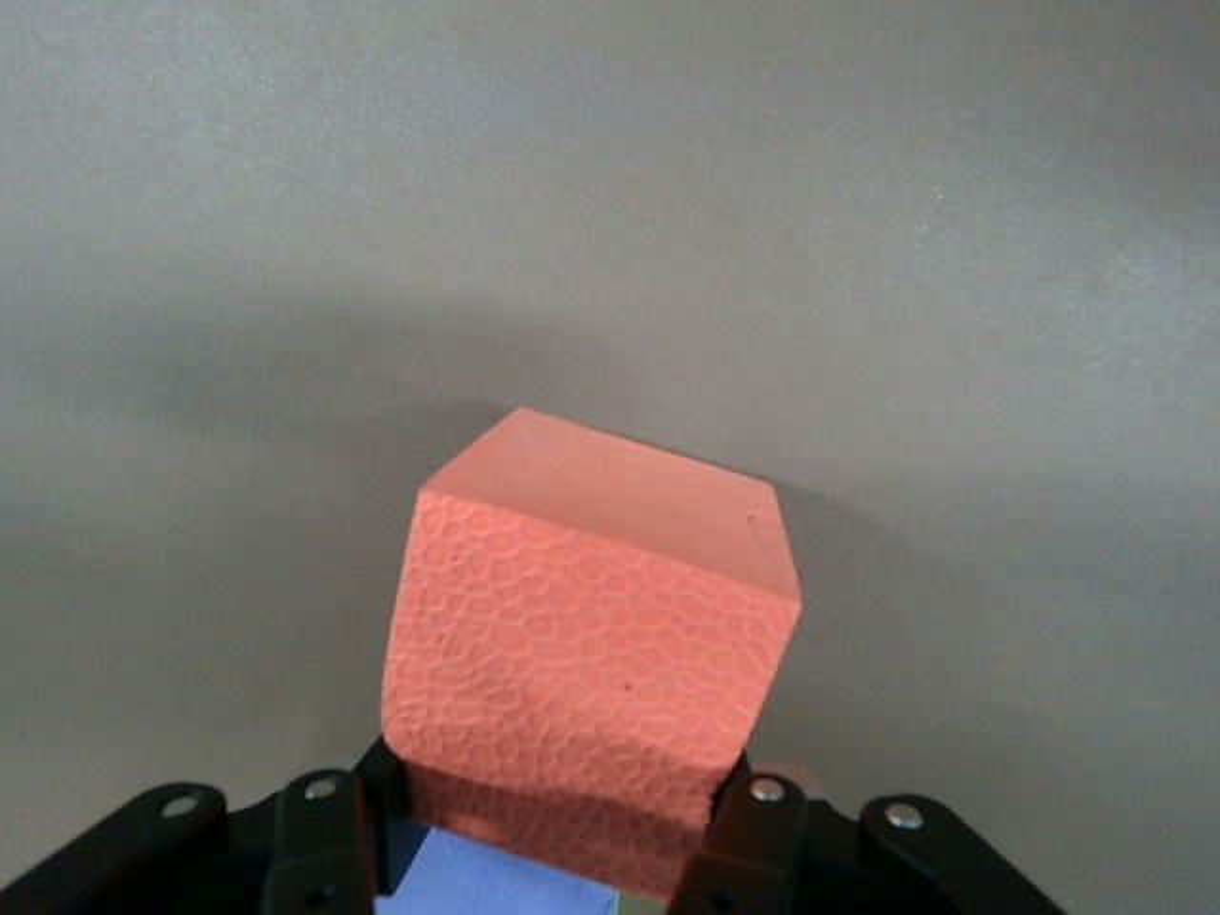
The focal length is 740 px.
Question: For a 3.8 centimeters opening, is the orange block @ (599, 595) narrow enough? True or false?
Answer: False

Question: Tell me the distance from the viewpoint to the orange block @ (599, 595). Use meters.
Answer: 0.104 meters

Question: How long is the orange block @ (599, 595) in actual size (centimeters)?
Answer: 8.0 centimeters

